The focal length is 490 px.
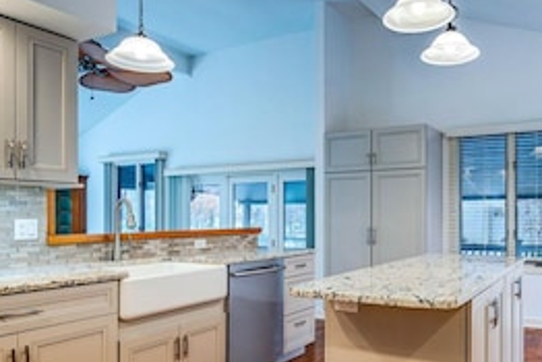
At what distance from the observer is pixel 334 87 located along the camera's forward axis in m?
5.46

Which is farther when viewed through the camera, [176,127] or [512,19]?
[176,127]

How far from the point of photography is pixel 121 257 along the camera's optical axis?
10.6 ft

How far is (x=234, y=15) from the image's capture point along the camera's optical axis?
570 cm

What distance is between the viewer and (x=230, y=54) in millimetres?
6729

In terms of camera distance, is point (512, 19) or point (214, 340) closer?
point (214, 340)

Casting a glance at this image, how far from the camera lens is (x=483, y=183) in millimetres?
4869

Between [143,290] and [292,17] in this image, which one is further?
[292,17]

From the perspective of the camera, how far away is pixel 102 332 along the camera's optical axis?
2528 millimetres

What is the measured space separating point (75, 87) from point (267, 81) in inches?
144

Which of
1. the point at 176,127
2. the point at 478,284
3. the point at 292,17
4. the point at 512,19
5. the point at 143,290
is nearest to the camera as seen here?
the point at 478,284

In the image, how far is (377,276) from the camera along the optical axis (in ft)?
7.26

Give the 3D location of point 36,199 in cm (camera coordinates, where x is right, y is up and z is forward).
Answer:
(-120, -11, 290)

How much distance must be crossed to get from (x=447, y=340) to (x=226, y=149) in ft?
16.7

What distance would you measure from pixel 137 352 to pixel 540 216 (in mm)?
3845

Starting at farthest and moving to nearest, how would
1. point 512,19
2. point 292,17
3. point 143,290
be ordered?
point 292,17
point 512,19
point 143,290

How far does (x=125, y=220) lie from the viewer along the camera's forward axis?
330 cm

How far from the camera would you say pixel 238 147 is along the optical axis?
6.54 meters

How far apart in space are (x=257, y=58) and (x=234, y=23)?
0.63 metres

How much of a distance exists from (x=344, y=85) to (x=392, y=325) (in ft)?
13.4

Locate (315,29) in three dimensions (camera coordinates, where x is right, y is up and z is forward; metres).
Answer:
(0.55, 1.65, 5.46)

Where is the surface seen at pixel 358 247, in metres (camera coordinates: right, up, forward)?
(0.94, -0.68, 4.93)

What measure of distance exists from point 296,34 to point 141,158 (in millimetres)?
2922
